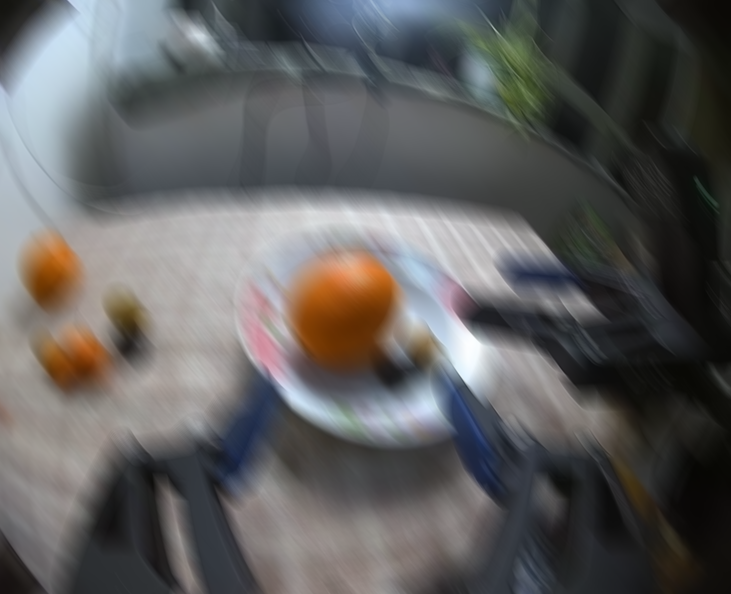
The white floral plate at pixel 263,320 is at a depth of 0.180 m.
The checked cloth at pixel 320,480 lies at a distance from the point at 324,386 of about 0.059 m.
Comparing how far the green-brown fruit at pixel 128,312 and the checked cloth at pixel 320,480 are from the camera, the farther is the green-brown fruit.
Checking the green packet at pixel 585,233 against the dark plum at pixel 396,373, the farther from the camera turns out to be the green packet.
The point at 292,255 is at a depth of 0.223 m.
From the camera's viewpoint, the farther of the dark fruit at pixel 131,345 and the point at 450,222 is the point at 450,222.
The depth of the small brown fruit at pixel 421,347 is 0.186 m.
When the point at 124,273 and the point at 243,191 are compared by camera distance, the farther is the point at 243,191.
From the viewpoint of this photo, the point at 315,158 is 0.440 m away.
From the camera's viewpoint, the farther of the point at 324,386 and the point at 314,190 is the point at 314,190.
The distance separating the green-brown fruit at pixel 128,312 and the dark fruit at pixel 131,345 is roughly 0.027 m.
